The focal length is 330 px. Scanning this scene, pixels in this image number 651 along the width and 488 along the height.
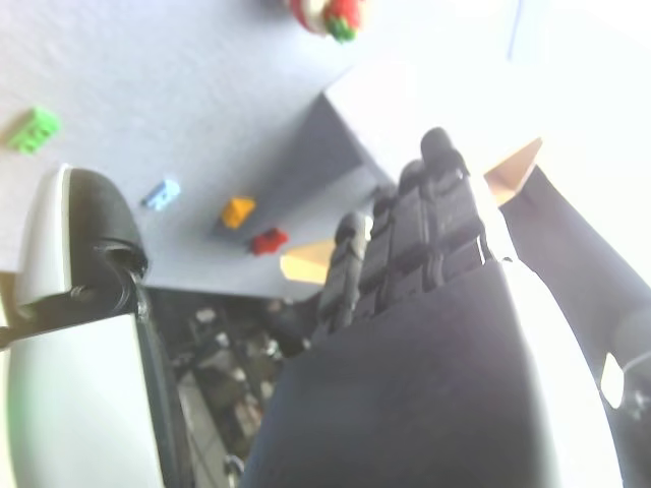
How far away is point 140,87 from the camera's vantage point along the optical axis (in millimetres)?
247

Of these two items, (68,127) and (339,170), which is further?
(339,170)

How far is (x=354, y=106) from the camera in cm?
32.2

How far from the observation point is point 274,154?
382 millimetres

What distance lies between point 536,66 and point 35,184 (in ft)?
1.86

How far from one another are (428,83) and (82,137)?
11.39 inches

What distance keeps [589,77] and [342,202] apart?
368mm

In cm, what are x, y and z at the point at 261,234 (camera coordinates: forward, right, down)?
(52.0, -13.4, -3.9)

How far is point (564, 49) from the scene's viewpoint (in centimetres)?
39.4

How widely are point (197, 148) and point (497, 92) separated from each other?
276 millimetres

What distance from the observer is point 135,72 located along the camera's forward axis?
0.23 meters

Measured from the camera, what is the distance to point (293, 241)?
59.7cm

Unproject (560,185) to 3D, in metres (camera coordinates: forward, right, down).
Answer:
(0.557, 0.355, -0.124)

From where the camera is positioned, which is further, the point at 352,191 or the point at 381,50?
the point at 352,191

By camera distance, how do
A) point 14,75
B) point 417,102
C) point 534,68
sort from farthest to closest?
point 534,68 > point 417,102 > point 14,75

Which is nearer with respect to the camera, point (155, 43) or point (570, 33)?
point (155, 43)

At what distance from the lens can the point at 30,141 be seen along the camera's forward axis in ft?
0.74

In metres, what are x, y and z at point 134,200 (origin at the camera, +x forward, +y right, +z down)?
(0.333, -0.212, -0.059)

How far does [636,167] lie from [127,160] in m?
0.59

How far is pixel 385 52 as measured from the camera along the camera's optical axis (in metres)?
0.32

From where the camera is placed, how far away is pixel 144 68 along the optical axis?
23.6 cm

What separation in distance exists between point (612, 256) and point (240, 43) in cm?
62.9

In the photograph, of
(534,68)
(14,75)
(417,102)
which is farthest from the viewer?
(534,68)
